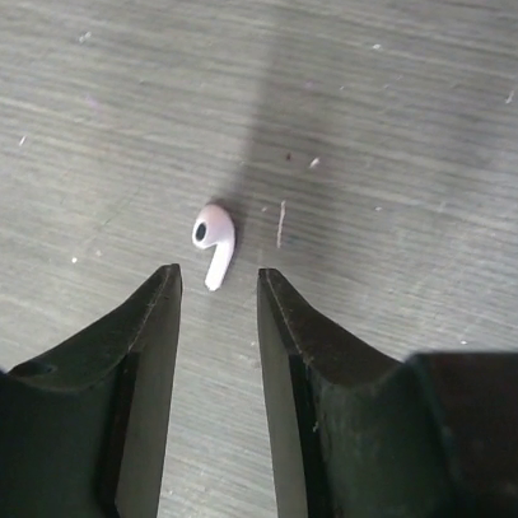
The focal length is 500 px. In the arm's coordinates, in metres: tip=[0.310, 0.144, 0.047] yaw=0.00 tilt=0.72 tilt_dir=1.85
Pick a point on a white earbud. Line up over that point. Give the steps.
White earbud: at (213, 231)
Going straight down, the gripper lands at: (242, 249)
Error right in the image ≈ -0.009 m
Error up in the image ≈ 0.008 m
Image right, in the arm's axes = (cos(yaw), sin(yaw)) = (cos(0.00), sin(0.00)) = (1.000, 0.000)
Image up, in the arm's axes = (-sin(yaw), cos(yaw)) = (0.000, 1.000)
Move = error right · image right + error up · image up = -0.009 · (1.000, 0.000) + 0.008 · (0.000, 1.000) = (-0.009, 0.008) m
Goal = tip + move = (0.310, 0.144) + (-0.009, 0.008) = (0.301, 0.152) m
Distance to move = √((-0.009)² + 0.008²) = 0.012 m
Lined up before the move (within 0.02 m)? 0.012 < 0.02, so yes
